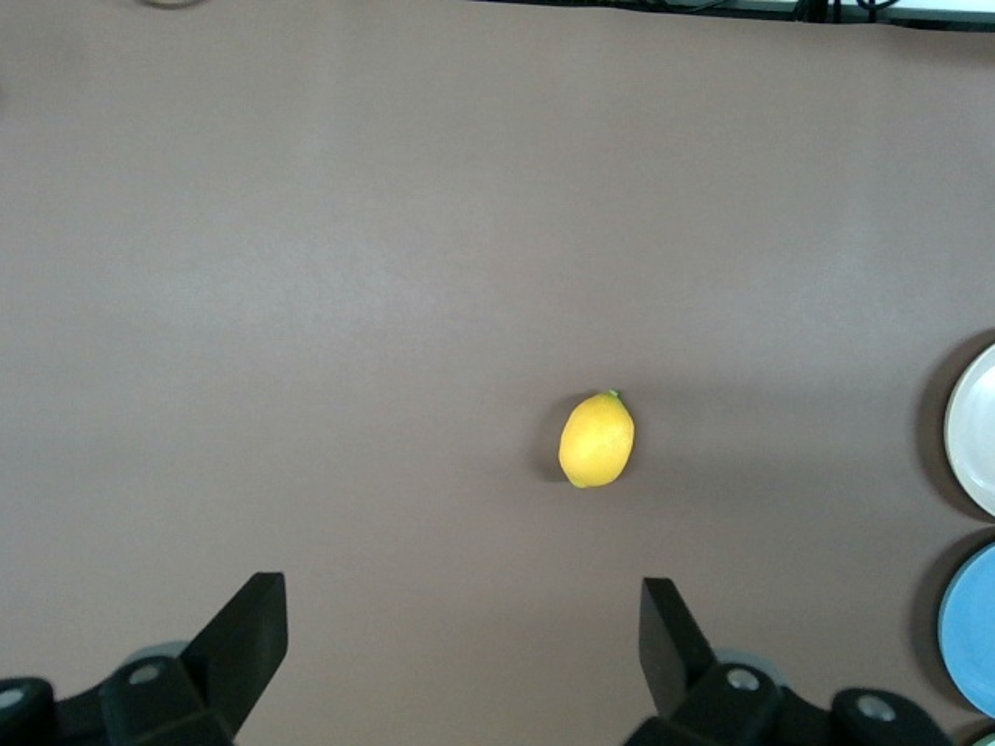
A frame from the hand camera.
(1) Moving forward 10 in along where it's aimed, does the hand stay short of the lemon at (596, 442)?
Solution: Yes
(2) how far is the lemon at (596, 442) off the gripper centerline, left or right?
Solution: The side offset from the fingertips to the lemon at (596, 442) works out to 9.2 cm right.
